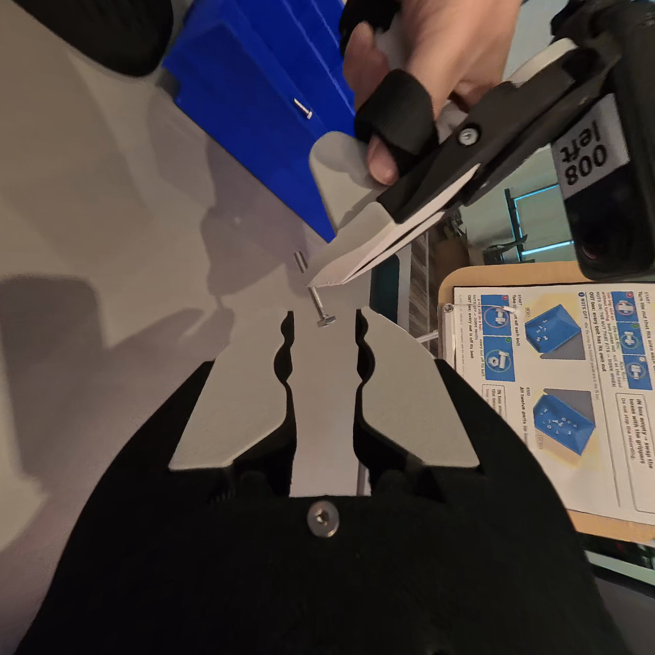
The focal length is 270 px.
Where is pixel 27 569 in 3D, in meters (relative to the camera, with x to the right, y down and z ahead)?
(-0.176, 0.142, 0.161)

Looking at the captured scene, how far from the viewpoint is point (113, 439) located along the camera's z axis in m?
0.20

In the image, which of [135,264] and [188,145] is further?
[188,145]

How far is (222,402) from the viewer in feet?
0.26

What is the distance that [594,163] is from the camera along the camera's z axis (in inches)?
5.02

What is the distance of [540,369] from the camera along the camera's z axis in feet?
1.21

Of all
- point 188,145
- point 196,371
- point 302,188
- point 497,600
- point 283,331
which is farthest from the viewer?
point 302,188

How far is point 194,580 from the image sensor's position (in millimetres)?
43

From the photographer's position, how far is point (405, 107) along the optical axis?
10.2 cm

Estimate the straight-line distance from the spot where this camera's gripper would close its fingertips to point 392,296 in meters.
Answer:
0.47

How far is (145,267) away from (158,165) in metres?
0.09

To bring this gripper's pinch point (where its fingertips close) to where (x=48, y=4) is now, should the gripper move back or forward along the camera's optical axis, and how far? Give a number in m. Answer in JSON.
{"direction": "forward", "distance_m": 0.038}

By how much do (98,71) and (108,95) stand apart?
17 mm

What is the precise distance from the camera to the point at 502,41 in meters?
0.12

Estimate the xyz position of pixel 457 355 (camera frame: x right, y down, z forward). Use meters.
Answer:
(0.188, 0.041, 0.396)

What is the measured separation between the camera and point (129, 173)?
22.2cm

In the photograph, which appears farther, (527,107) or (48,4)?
(48,4)

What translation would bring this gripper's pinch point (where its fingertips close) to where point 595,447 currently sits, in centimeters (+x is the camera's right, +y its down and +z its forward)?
(32.2, 15.0, 18.4)

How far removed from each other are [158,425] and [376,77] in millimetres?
175

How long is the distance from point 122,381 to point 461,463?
0.765 ft

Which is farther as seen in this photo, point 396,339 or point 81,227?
point 81,227

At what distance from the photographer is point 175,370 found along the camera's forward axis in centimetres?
23.5

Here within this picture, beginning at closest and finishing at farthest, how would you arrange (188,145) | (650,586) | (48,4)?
(48,4) → (188,145) → (650,586)

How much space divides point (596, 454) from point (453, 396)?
1.303ft

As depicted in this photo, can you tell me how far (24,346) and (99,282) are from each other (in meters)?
0.06

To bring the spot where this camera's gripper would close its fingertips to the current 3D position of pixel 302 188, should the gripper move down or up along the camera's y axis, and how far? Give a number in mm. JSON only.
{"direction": "up", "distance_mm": 155}

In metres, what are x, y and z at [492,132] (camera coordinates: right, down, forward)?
(0.058, -0.069, 0.097)
